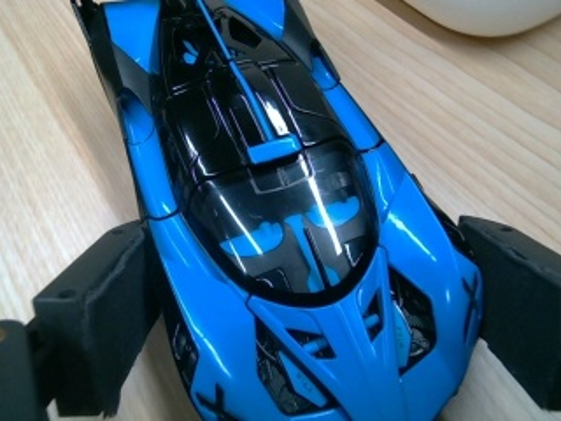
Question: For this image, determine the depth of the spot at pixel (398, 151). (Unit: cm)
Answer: 12.7 cm

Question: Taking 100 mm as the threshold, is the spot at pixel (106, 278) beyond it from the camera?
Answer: no

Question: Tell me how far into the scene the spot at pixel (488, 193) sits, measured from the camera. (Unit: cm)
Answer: 12.0 cm

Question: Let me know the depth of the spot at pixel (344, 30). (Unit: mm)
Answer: 156 mm

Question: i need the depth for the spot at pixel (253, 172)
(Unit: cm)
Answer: 7.3 cm

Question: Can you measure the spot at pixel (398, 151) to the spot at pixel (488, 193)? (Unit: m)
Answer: 0.030 m

